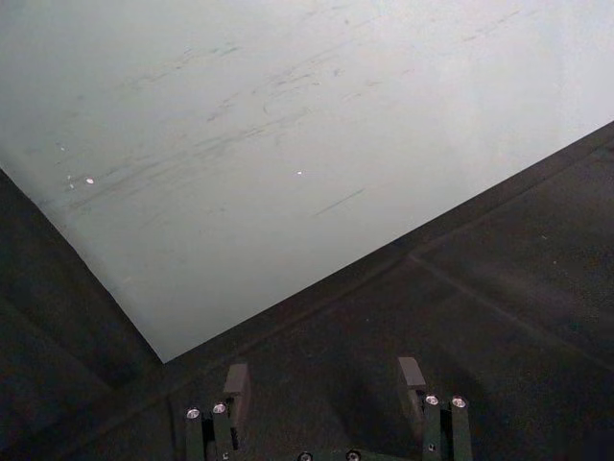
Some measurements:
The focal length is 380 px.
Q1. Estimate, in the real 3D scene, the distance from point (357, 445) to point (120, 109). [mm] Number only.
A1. 576

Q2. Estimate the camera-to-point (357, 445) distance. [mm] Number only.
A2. 258

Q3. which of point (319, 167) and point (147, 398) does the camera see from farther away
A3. point (319, 167)

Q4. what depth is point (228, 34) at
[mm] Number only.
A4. 610

